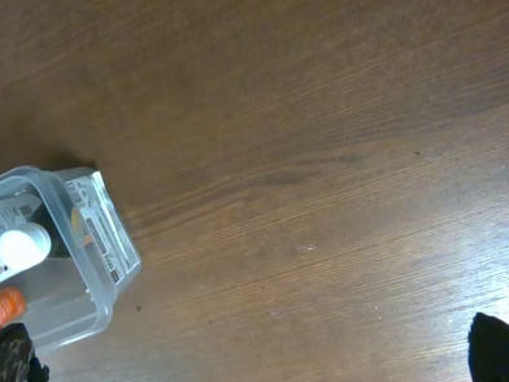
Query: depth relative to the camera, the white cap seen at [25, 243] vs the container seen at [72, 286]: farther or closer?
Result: closer
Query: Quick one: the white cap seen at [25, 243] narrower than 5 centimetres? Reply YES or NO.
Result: YES
